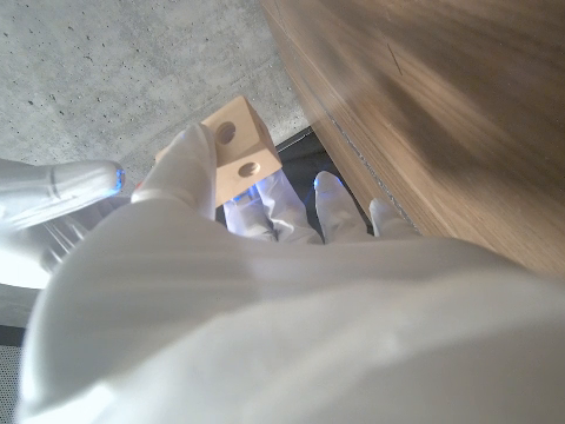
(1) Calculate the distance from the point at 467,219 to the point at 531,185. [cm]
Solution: ~7.2 cm
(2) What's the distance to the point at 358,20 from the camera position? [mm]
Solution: ~200 mm
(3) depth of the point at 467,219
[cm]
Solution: ~18.1 cm
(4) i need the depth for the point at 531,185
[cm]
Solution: ~11.3 cm
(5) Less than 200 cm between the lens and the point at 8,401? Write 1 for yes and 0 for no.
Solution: 1
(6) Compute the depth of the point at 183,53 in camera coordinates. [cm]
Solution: ~66.7 cm
